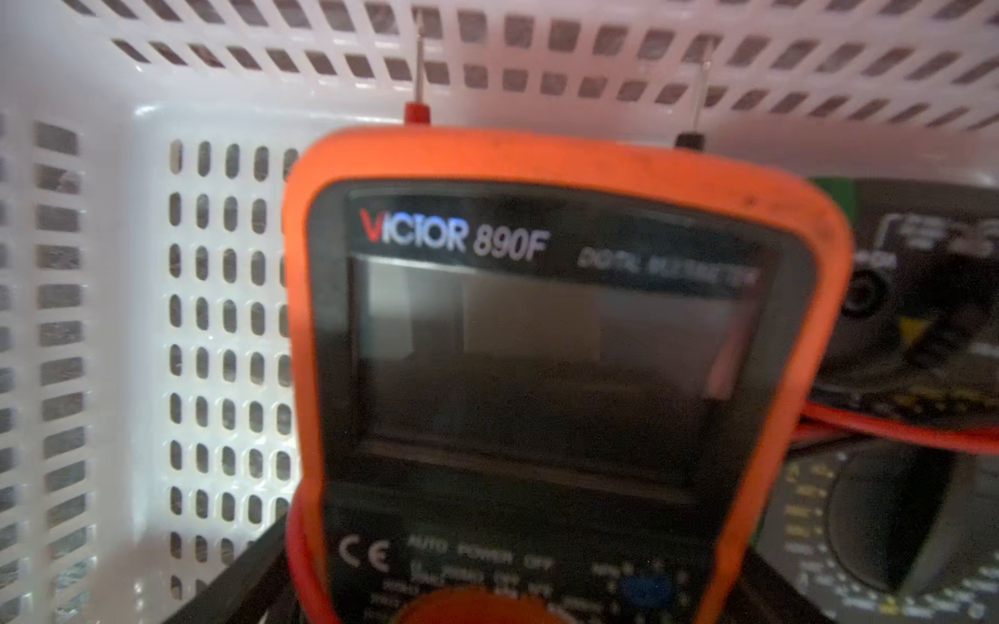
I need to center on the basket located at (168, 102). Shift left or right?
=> My answer: left.
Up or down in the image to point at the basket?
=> Head up to aim at the basket.
